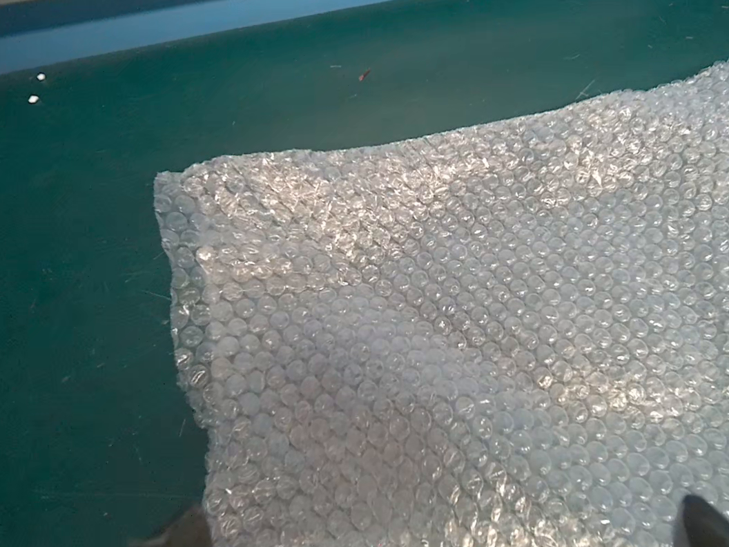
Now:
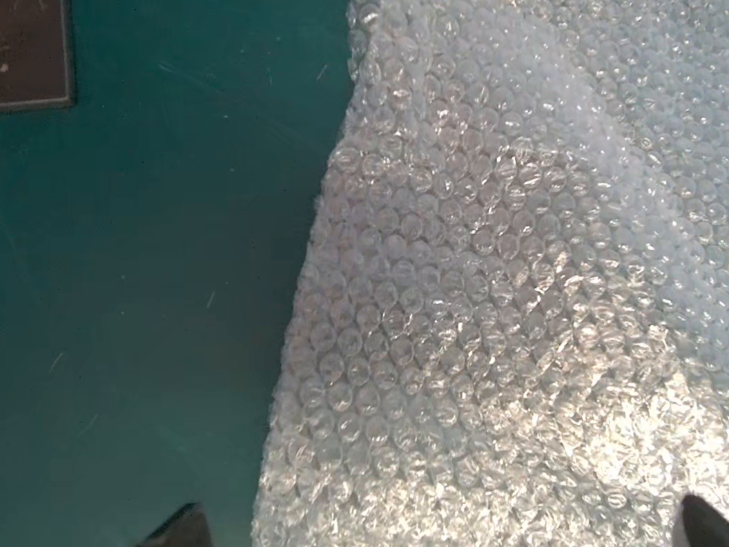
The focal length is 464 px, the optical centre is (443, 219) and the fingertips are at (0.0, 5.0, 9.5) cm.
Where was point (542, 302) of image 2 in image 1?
out of view
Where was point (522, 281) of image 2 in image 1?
[407, 541]
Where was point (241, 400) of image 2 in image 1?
out of view
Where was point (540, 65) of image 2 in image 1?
[358, 331]
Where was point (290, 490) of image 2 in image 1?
out of view
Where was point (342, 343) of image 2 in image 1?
out of view
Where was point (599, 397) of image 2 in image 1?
out of view
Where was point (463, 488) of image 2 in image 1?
out of view
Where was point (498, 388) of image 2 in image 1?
out of view
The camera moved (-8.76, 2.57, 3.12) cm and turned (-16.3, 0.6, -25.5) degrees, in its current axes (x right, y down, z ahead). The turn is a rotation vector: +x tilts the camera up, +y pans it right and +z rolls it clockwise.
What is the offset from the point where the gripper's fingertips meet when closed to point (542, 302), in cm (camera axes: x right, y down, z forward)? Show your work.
In image 1: out of view, so can't triangulate
Estimated depth ≈ 17.1 cm
Right of the camera ≈ 3.7 cm
Down from the camera ≈ 2.9 cm
From the fingertips = (right, down, depth) - fingertips = (3.7, 2.9, 17.1) - (0.0, 5.0, 9.5) = (3.7, -2.1, 7.6) cm
Between the fingers? no
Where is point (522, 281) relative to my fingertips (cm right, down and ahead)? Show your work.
In image 1: (407, 541)
Lens distortion: small
Corrected for the turn = (407, 541) rotated by (16.3, -0.6, 25.5) degrees = (315, 338)
Parallax in x = 315 - 522 = -207 px
Pixels from centre = 315 - 443 = -128 px
Depth = (focal length · move right - pixels from centre · move ahead) / parallax = (464 · (-8.76) - (-128) · 3.12) / (-207) = (-4064.64 - (-399.36)) / (-207) = -3665.28 / (-207) = 17.7 cm
Right of the camera ≈ 3.0 cm
Down from the camera ≈ 2.2 cm
From the fingertips = (right, down, depth) - fingertips = (3.0, 2.2, 17.7) - (0.0, 5.0, 9.5) = (3.0, -2.8, 8.2) cm
Between the fingers? no
